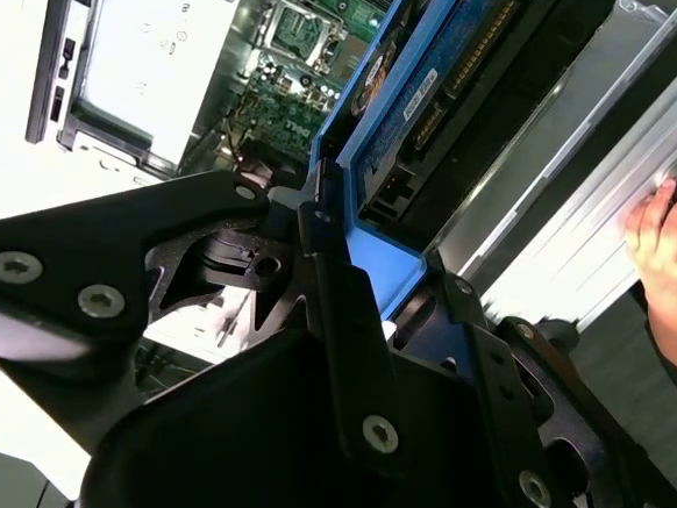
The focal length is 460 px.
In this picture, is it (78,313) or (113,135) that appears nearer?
(78,313)

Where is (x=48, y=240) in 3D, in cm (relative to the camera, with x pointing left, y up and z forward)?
(4.6, 0.2, 7.2)

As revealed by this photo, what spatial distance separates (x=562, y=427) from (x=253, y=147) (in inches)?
15.14

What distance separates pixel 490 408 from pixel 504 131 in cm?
7.3

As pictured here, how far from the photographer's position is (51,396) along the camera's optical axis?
64 millimetres

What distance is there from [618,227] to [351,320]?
554 millimetres

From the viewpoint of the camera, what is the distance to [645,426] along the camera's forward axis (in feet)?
6.431

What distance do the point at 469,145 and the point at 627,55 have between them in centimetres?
25.0

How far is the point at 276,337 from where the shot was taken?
84 mm

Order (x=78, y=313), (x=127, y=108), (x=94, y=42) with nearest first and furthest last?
(x=78, y=313), (x=94, y=42), (x=127, y=108)

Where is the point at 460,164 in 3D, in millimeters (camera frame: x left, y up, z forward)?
(-34, 25, 127)

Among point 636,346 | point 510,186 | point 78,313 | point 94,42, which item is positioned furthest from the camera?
point 636,346

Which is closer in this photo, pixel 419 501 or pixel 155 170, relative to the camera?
pixel 419 501

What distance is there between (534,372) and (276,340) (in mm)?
67

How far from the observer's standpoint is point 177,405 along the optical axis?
6.5 centimetres

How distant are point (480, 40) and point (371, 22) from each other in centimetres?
33.1

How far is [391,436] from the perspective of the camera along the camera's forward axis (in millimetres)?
68

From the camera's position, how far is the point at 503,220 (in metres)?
0.343

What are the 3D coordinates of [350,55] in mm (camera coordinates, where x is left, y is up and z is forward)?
(-11, 185, 424)

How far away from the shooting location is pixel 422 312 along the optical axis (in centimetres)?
12.9

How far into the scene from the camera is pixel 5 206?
0.366 meters

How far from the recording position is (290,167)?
427mm

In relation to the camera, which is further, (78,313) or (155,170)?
(155,170)
